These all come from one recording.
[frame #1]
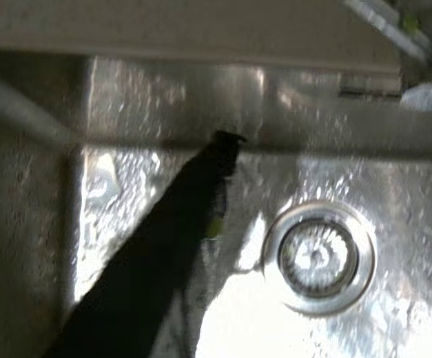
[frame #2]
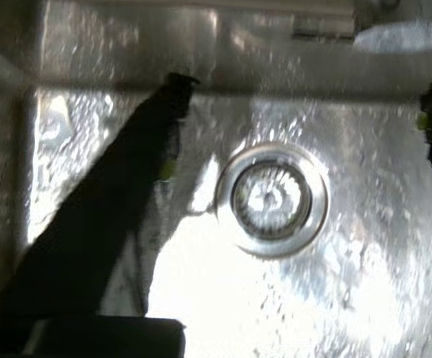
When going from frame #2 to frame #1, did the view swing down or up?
Up.

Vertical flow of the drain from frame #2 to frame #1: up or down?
Down.

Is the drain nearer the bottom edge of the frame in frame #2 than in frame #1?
No.

